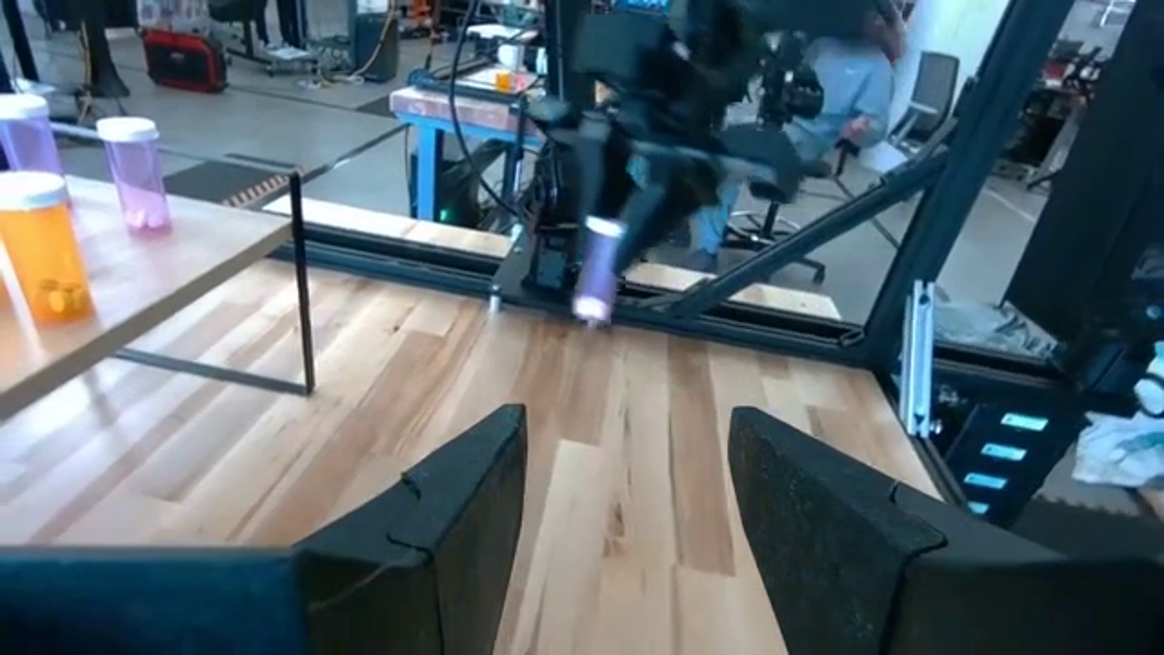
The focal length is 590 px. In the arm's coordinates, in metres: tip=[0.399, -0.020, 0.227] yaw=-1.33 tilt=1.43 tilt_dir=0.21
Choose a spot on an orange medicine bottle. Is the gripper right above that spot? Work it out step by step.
Orange medicine bottle: at (42, 246)
Where the gripper would land: below the picture
Gap right in the picture ≈ -0.240 m
Gap up in the picture ≈ 0.153 m
Picture right, in the arm's axes = (cos(yaw), sin(yaw)) = (cos(-1.33), sin(-1.33)) = (0.238, -0.971)
Picture up, in the arm's axes = (-sin(yaw), cos(yaw)) = (0.971, 0.238)
Move = gap right × picture right + gap up × picture up = -0.240 × (0.238, -0.971) + 0.153 × (0.971, 0.238) = (0.091, 0.269) m
Goal = tip + move = (0.399, -0.020) + (0.091, 0.269) = (0.490, 0.249) m
Length of the move = √(0.091² + 0.269²) = 0.284 m
Lined up (within 0.02 m)? 0.284 ≥ 0.02, so no
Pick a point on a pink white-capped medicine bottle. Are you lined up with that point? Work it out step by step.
Pink white-capped medicine bottle: at (128, 133)
Where the gripper would land: below the picture
Gap right in the picture ≈ -0.267 m
Gap up in the picture ≈ 0.255 m
Picture right, in the arm's axes = (cos(yaw), sin(yaw)) = (cos(-1.33), sin(-1.33)) = (0.238, -0.971)
Picture up, in the arm's axes = (-sin(yaw), cos(yaw)) = (0.971, 0.238)
Move = gap right × picture right + gap up × picture up = -0.267 × (0.238, -0.971) + 0.255 × (0.971, 0.238) = (0.184, 0.320) m
Goal = tip + move = (0.399, -0.020) + (0.184, 0.320) = (0.583, 0.300) m
Length of the move = √(0.184² + 0.320²) = 0.369 m
Lined up (within 0.02 m)? 0.369 ≥ 0.02, so no
